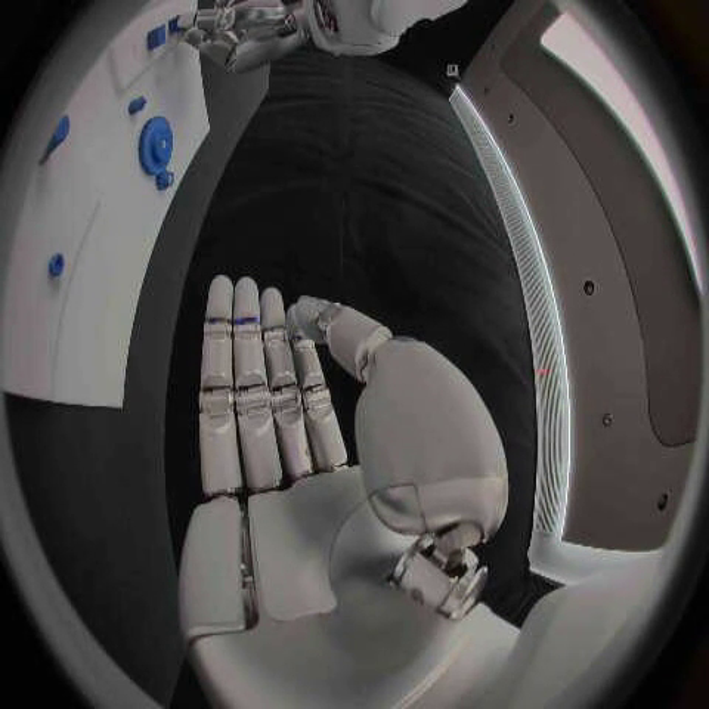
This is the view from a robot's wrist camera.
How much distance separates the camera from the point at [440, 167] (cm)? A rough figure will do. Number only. 102
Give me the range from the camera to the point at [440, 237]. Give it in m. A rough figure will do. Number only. 0.88
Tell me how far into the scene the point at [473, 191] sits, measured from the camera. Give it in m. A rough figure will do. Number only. 1.10
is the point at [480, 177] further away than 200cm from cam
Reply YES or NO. NO
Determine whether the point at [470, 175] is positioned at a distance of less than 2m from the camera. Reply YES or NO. YES
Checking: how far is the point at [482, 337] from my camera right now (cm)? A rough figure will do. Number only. 82
